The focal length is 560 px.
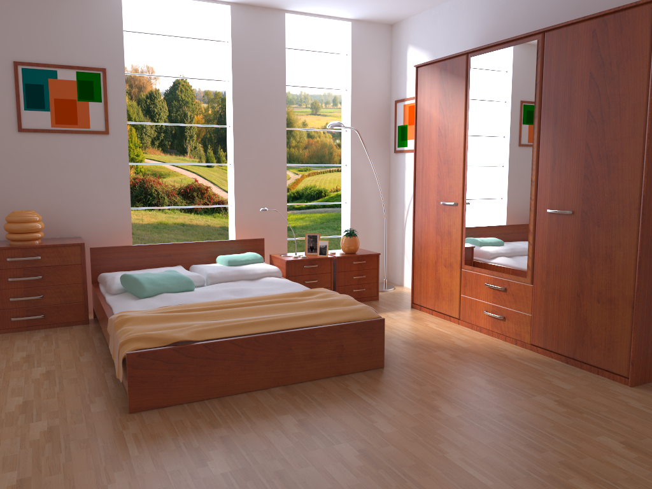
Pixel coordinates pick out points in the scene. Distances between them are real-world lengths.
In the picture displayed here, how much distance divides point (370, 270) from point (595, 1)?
8.59ft

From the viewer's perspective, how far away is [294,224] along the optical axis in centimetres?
741

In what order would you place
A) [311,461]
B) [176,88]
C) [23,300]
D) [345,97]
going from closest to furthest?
[311,461] → [23,300] → [345,97] → [176,88]

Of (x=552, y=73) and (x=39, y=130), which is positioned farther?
(x=39, y=130)

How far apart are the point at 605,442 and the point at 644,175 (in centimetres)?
135

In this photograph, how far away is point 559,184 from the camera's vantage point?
335 cm

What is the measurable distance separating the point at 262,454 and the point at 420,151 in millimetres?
2951

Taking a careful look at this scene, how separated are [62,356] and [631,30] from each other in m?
3.72

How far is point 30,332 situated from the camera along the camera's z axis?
159 inches

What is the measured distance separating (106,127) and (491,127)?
117 inches

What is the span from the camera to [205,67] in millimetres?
6865

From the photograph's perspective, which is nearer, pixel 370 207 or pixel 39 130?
pixel 39 130

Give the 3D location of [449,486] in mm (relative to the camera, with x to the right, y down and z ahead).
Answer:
(450, 880, 2051)

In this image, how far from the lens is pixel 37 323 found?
4.10 metres

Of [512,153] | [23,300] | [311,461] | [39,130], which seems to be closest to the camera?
[311,461]

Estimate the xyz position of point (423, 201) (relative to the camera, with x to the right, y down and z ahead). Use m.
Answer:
(0.79, -0.35, 4.54)

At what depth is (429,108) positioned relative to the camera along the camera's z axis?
14.5ft

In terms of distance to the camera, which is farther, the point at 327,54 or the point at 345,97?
the point at 327,54

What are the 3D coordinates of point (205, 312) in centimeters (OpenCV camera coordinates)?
(-68, 39, 322)

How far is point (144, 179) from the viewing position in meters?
6.71

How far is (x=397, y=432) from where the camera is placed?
2.48m

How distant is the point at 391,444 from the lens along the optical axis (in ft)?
7.80

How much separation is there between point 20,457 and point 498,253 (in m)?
2.97
